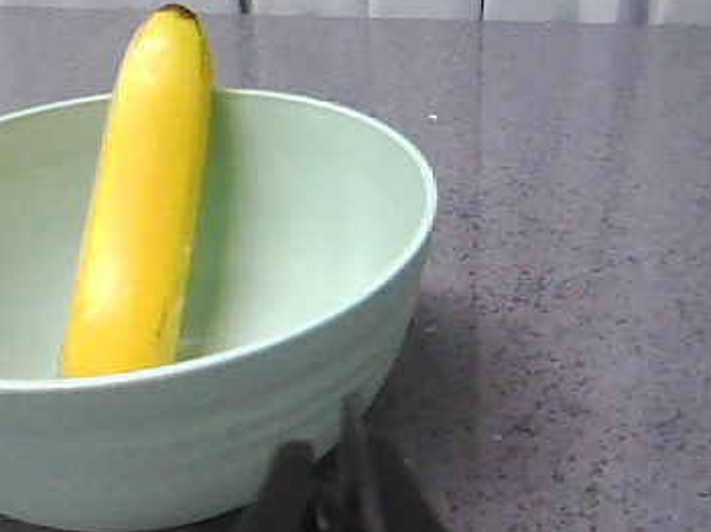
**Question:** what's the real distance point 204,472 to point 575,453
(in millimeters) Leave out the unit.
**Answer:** 143

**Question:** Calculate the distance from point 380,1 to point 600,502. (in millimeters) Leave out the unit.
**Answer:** 551

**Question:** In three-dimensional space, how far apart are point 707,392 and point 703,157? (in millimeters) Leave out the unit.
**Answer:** 214

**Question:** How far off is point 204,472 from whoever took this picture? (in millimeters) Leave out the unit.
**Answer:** 274

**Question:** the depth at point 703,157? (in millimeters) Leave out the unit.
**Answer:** 556

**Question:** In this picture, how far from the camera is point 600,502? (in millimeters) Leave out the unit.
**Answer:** 333

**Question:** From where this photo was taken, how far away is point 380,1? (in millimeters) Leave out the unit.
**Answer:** 798

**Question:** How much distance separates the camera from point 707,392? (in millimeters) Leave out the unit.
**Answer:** 380

